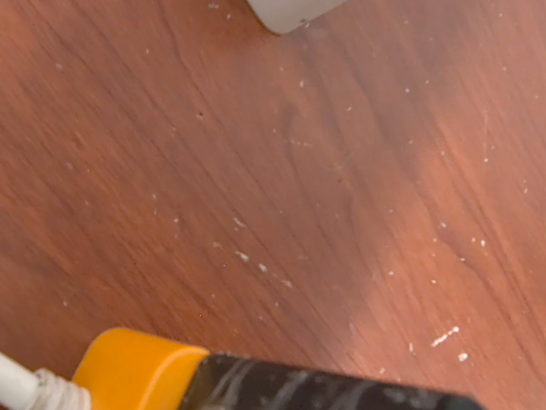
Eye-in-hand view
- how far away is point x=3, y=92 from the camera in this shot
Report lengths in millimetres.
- Looks like 103 mm.
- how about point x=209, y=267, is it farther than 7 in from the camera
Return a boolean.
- False
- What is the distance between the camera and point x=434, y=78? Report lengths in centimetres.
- I'd estimate 20.5 cm.
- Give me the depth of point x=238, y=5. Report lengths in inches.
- The depth is 5.7 in.
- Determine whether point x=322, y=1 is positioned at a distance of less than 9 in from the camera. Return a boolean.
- True
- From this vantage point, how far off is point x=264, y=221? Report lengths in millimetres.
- I'd say 149 mm.
